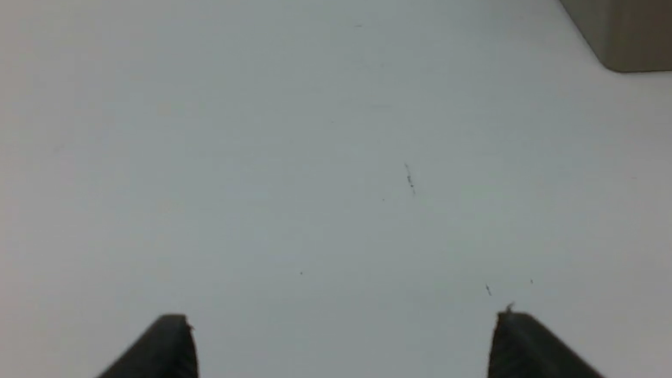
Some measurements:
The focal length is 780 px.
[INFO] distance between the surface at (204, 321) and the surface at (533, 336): 21.5 centimetres
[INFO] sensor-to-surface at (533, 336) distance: 10.7 centimetres
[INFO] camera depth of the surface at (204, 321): 30.5 centimetres
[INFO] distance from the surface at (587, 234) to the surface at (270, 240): 13.7 centimetres
